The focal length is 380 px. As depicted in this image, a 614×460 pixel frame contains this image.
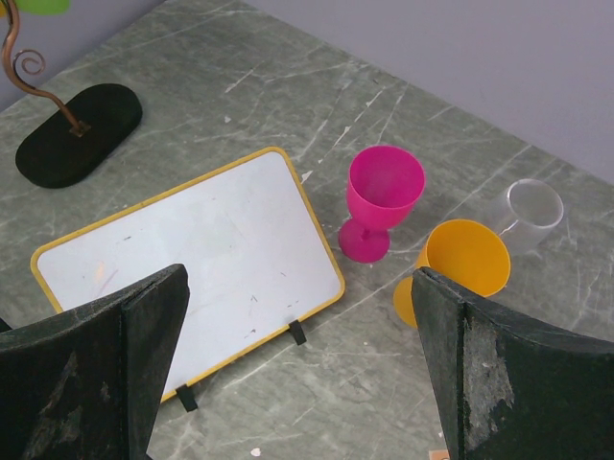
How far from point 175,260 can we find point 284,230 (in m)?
0.130

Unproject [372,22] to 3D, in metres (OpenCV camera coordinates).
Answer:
(0.102, -0.359, 0.656)

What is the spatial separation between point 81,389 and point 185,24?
841 mm

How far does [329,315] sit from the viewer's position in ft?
1.646

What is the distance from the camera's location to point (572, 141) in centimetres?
60.0

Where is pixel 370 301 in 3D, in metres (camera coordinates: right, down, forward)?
(0.077, 0.101, 0.513)

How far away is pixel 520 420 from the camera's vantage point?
7.5 centimetres

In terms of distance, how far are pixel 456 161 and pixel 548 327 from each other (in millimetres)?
584

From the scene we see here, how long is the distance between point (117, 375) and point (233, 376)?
1.324 ft

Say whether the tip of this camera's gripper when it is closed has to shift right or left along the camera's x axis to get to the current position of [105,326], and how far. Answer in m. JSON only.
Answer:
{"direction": "left", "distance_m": 0.045}

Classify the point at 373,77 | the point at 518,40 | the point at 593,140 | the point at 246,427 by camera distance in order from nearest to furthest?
1. the point at 246,427
2. the point at 518,40
3. the point at 593,140
4. the point at 373,77

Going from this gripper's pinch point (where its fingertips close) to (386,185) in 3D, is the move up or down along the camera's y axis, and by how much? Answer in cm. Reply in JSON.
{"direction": "up", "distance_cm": 6.8}

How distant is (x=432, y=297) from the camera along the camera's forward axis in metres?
0.126

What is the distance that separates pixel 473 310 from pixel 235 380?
42.4cm

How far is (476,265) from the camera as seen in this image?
413mm

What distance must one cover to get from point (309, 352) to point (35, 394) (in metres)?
0.438

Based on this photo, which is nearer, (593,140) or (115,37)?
(593,140)

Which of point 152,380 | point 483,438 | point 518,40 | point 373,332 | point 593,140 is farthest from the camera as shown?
point 593,140

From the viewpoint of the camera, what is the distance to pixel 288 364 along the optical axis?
0.472 m

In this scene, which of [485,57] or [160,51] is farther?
[160,51]

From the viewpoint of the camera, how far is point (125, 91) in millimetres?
642

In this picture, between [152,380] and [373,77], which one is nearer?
[152,380]

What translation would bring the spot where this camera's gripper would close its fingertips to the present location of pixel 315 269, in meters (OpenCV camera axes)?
(0.004, 0.037, 0.327)

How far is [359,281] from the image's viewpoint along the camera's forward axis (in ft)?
1.724

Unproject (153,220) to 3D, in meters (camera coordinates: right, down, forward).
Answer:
(-0.178, -0.007, 0.414)

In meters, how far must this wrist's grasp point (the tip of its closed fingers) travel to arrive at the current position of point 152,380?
0.066

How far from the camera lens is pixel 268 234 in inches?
17.93
